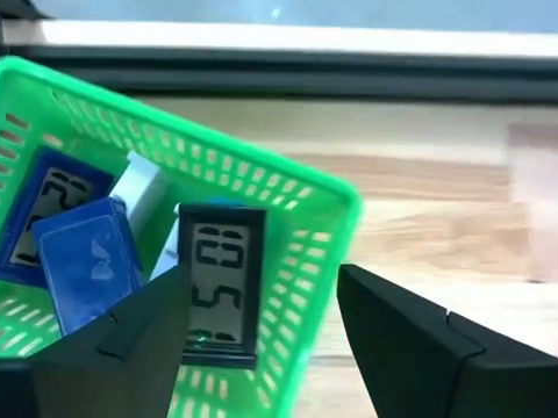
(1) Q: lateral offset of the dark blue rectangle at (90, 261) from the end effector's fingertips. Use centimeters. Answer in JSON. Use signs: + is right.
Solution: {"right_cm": -6.4}
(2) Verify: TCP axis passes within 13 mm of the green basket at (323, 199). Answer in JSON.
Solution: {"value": false}
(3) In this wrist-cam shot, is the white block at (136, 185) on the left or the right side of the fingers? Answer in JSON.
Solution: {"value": "left"}
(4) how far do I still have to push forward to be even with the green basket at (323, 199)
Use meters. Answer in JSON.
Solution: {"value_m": 0.049}
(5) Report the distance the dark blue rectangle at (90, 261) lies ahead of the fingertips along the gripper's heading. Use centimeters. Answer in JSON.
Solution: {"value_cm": 3.1}
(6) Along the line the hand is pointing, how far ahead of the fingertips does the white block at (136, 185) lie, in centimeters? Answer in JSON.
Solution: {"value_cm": 5.8}
